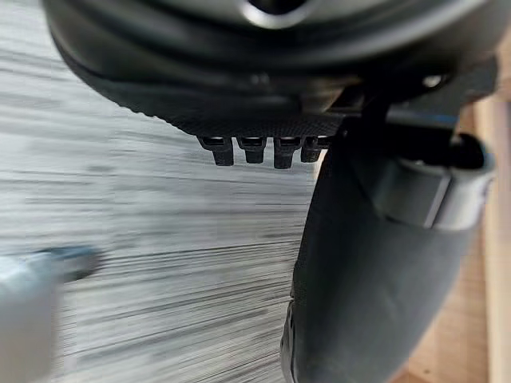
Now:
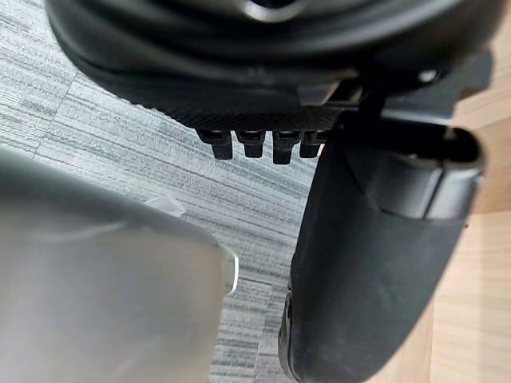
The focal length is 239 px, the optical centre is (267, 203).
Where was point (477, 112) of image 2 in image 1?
hidden
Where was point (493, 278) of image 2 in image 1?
hidden
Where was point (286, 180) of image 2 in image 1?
hidden
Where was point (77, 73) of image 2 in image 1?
[106, 125]
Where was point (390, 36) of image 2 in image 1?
on the gripper
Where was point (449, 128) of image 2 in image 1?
on the gripper
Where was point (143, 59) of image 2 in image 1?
on the gripper
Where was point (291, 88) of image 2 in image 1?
on the gripper
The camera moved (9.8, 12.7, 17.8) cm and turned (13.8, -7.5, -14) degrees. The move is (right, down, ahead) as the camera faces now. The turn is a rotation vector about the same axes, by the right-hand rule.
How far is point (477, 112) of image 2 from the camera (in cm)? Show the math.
In image 1: hidden, so can't triangulate
Depth ≈ 36.5 cm
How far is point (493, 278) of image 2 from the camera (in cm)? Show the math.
In image 1: hidden, so can't triangulate
Depth ≈ 52.4 cm
